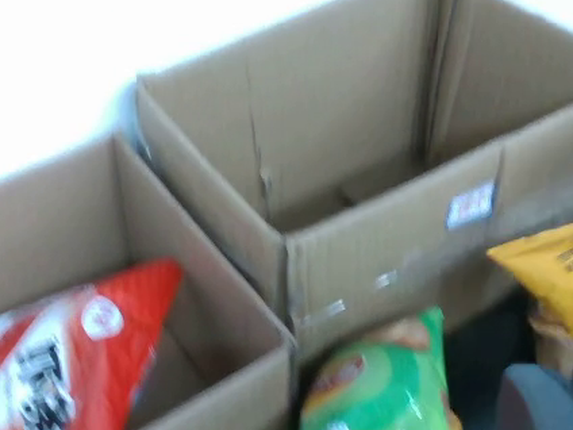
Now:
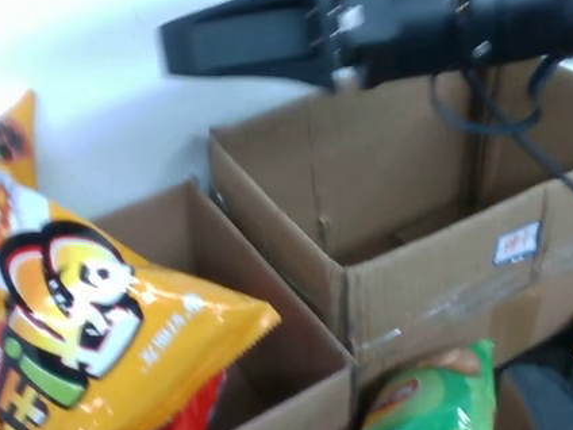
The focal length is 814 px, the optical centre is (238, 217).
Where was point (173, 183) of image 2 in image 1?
[97, 137]
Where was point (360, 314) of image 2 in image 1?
[300, 287]
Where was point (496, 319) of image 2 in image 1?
[447, 284]
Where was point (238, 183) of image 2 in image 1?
[167, 138]
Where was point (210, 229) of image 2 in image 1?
[137, 188]
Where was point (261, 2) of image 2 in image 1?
moved
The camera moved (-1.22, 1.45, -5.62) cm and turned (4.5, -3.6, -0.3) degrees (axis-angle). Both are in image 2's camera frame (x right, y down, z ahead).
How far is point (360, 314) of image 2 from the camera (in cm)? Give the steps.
Same point in image 1: (300, 287)
Lens distortion: small
Corrected for the turn = (300, 287) rotated by (-4.5, 3.6, 0.3) degrees = (352, 353)
Parallax in y = 353 - 314 = 39 px
Pixels from centre = 353 - 217 = 136 px
Depth = (focal length * move down - pixels from centre * move ahead) / parallax = (814 * 1.45 - 136 * (-5.62)) / 39 = (1180.3 - (-764.32)) / 39 = 1944.62 / 39 = 49.9 cm
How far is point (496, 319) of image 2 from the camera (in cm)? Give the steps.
Same point in image 1: (447, 284)
Lens distortion: small
Corrected for the turn = (447, 284) rotated by (-4.5, 3.6, 0.3) degrees = (504, 352)
Parallax in y = 352 - 319 = 33 px
Pixels from centre = 352 - 217 = 135 px
Depth = (focal length * move down - pixels from centre * move ahead) / parallax = (814 * 1.45 - 135 * (-5.62)) / 33 = (1180.3 - (-758.7)) / 33 = 1939 / 33 = 58.8 cm
